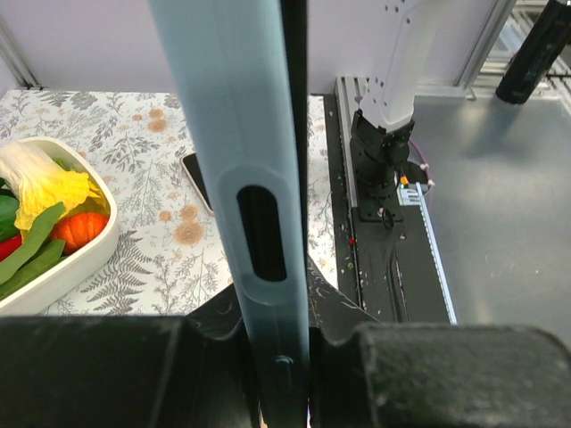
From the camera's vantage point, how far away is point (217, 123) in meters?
0.046

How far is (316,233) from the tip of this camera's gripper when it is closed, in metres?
0.419

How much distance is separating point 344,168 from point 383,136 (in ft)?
0.561

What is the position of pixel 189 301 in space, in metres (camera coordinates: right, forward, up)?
(-0.138, 0.494, -0.120)

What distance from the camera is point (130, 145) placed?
0.674 metres

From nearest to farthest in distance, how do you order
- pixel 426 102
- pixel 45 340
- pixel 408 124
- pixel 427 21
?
1. pixel 45 340
2. pixel 427 21
3. pixel 408 124
4. pixel 426 102

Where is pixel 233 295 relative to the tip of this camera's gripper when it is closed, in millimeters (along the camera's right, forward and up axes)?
(-13, -54, -2)

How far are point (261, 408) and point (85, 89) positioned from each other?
3.180 feet

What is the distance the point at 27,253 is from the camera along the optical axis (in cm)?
44.1

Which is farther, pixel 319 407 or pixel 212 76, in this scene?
pixel 319 407

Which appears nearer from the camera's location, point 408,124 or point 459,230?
point 408,124

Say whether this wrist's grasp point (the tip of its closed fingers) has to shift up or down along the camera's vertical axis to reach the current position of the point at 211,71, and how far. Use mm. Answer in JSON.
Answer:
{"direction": "up", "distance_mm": 37}

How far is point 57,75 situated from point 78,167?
1.412ft

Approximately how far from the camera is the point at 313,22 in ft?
2.351

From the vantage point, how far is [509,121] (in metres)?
0.734

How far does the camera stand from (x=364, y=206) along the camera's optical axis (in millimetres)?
589

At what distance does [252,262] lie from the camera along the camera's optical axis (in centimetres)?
6.2

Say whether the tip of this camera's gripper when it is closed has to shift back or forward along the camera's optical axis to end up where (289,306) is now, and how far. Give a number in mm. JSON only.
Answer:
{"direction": "back", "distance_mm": 81}

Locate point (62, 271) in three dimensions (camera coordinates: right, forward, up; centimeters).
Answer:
(-28.6, 44.0, -6.9)

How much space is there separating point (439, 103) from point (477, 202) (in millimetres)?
277

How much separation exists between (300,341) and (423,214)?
0.562 metres

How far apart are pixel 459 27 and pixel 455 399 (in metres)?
0.866

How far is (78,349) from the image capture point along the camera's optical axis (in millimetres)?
32

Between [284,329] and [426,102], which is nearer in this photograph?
[284,329]

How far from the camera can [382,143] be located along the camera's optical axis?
507 mm

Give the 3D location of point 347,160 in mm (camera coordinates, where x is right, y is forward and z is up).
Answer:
(115, 659, 108)

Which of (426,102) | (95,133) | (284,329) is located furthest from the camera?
(426,102)
